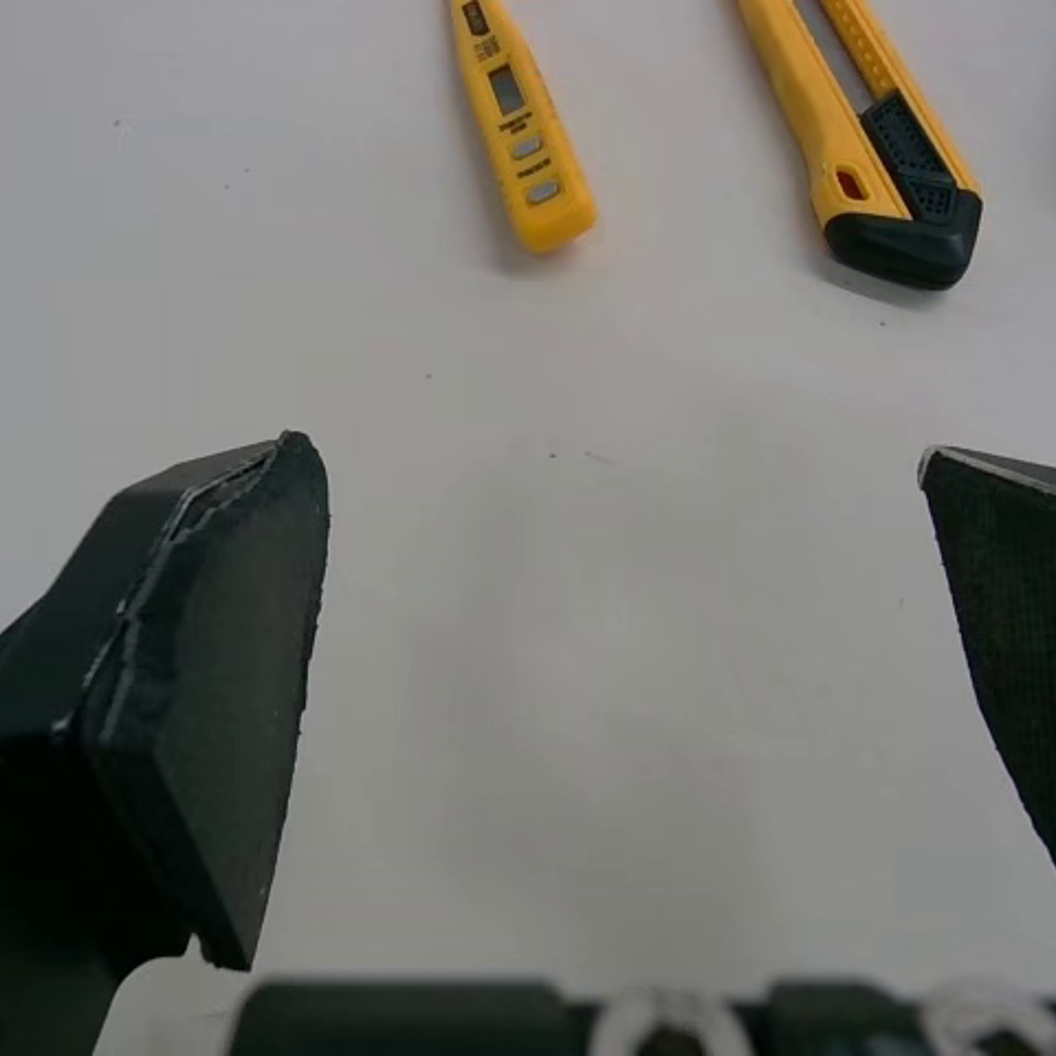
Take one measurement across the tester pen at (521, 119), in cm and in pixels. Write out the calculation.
Actual size: about 1.8 cm
Endpoints: (480, 133), (555, 109)
Size in the image = sqrt((555 - 480)^2 + (133 - 109)^2) = 79 px
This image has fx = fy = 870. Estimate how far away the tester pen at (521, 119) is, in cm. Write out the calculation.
Distance from the camera = focal length * actual size / size in the image = 870 * 1.8 / 79 = 19.8 cm
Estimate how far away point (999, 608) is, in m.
0.083
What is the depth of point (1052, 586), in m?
0.074
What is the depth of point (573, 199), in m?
0.184
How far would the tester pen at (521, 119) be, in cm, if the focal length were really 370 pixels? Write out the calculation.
Distance from the camera = focal length * actual size / size in the image = 370 * 1.8 / 79 = 8.4 cm
